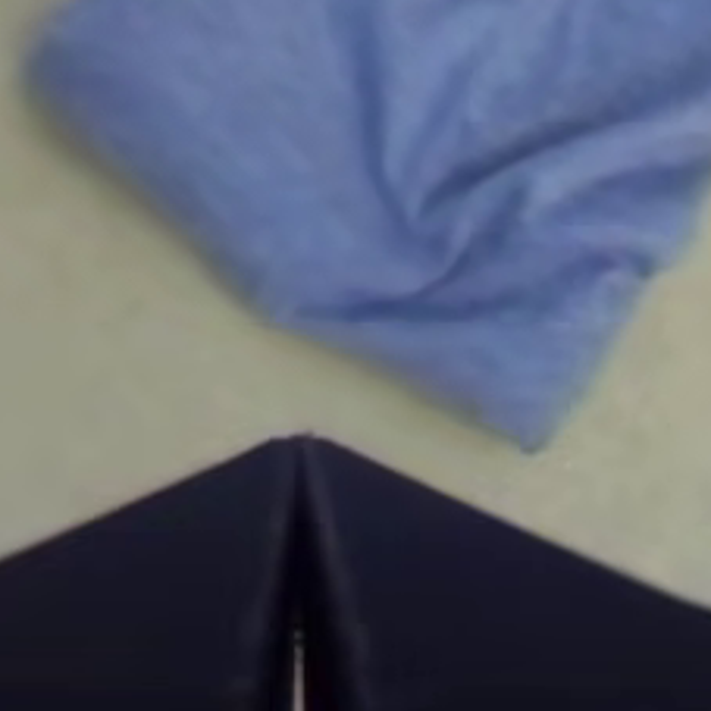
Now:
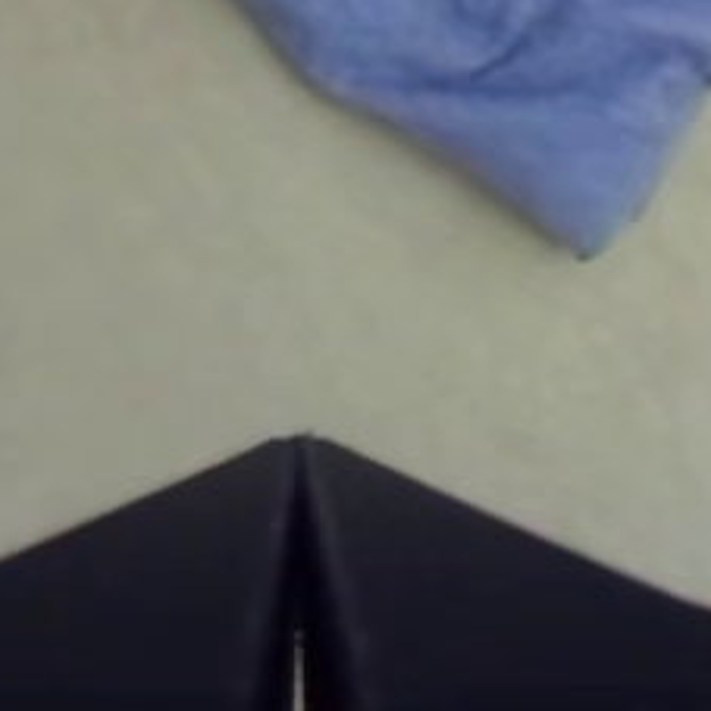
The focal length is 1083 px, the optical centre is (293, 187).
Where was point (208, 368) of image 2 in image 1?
hidden
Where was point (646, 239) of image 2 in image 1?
[596, 415]
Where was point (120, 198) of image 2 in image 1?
[77, 438]
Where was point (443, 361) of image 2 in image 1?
hidden
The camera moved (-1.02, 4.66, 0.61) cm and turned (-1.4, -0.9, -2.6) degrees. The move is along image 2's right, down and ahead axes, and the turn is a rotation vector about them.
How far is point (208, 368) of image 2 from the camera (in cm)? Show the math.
In image 1: hidden, so can't triangulate
Depth by eye ≈ 23.7 cm
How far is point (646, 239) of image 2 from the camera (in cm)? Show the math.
In image 1: (596, 415)
Lens distortion: too large to triangulate
Depth by eye ≈ 28.7 cm
